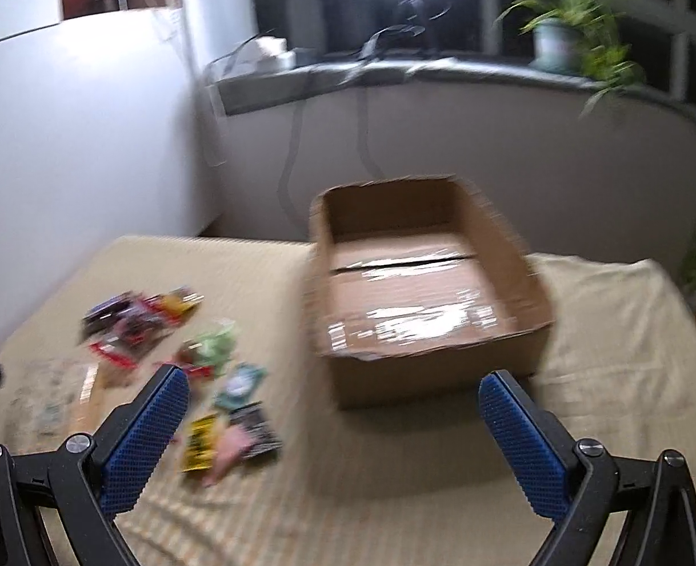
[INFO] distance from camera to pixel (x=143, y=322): 30.4 centimetres
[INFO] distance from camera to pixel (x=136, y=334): 29.6 centimetres
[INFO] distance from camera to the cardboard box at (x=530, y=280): 25.4 centimetres
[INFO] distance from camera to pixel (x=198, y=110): 66.3 centimetres
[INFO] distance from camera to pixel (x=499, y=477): 18.9 centimetres
